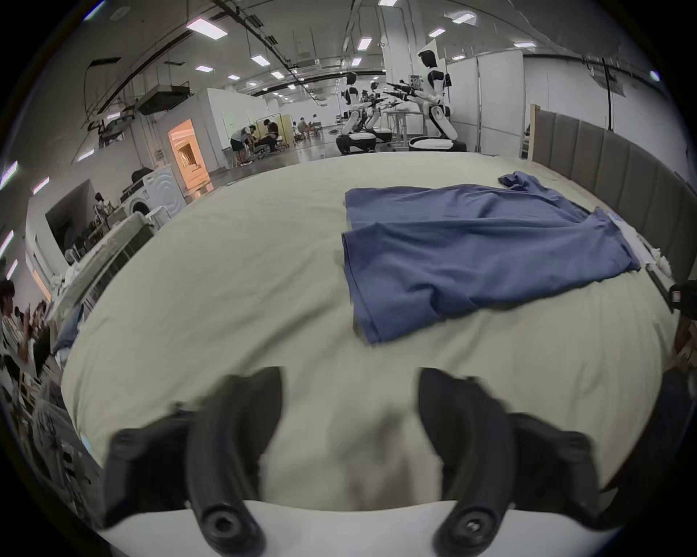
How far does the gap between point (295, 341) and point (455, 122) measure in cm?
453.7

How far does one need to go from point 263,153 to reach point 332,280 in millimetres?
7065

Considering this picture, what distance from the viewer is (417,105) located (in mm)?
2555

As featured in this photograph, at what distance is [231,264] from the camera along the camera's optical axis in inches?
11.87

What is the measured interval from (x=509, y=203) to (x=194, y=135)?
8.552 m

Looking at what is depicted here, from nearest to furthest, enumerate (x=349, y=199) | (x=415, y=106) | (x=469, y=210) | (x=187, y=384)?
(x=187, y=384) → (x=469, y=210) → (x=349, y=199) → (x=415, y=106)

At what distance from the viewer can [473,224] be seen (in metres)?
0.258

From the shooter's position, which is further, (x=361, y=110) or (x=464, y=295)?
(x=361, y=110)

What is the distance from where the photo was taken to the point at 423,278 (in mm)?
203

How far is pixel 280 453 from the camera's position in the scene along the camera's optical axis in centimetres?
11.0

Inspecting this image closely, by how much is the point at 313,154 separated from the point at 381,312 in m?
5.188

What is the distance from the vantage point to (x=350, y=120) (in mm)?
2991

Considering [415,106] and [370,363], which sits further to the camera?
[415,106]

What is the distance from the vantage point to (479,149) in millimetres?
2530

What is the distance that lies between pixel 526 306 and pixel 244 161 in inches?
285.78

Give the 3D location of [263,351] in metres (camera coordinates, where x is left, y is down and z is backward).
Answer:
(0.081, 0.068, -0.177)

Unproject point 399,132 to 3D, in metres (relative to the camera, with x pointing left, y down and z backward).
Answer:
(-1.115, -3.242, -3.727)

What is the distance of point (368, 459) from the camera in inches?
4.06

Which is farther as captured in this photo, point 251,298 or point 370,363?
point 251,298

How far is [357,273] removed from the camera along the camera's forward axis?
0.234 metres

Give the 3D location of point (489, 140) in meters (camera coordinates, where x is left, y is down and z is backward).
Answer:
(-2.151, -2.138, -2.203)

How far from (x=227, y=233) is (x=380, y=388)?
43.6 cm

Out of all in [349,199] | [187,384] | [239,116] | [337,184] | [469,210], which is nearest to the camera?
[187,384]
